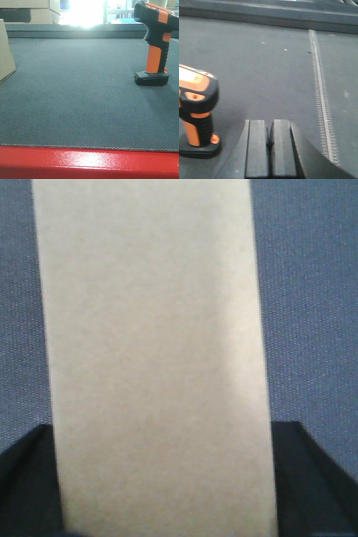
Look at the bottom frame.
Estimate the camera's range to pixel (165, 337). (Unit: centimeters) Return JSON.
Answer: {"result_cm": 7.8}
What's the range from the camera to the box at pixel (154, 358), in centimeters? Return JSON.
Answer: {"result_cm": 7.8}
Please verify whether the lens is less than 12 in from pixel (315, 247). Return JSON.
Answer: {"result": true}
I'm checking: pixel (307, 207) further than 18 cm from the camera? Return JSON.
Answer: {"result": true}
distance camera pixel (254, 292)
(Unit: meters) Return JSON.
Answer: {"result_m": 0.079}
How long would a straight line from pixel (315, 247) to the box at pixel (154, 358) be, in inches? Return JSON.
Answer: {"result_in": 8.0}
